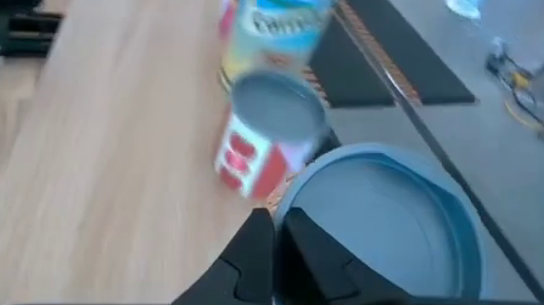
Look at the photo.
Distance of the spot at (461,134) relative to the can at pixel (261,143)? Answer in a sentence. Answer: It's about 2.01m.
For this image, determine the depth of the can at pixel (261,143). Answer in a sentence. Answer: It's 0.22m away.
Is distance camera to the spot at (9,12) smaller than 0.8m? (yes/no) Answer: yes
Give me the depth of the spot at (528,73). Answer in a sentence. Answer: It's about 2.60m away.
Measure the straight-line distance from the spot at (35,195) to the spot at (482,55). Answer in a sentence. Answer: I get 2.87m.
